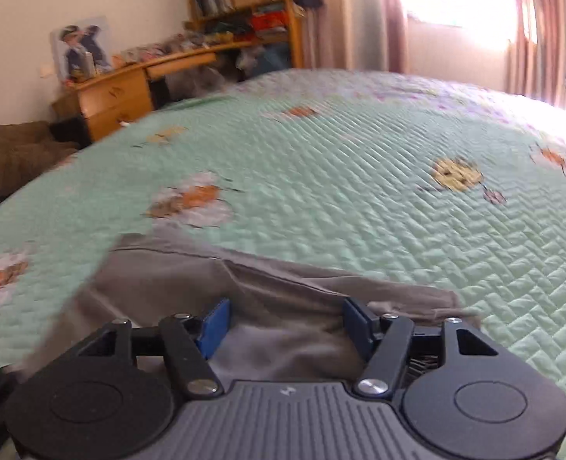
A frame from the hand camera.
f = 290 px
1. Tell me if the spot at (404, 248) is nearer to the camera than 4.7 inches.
no
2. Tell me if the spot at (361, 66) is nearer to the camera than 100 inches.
yes
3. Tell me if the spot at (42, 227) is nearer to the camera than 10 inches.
no
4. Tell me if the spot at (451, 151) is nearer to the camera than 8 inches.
no
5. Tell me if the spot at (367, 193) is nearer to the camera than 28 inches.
yes
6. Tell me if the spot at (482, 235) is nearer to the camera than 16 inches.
yes
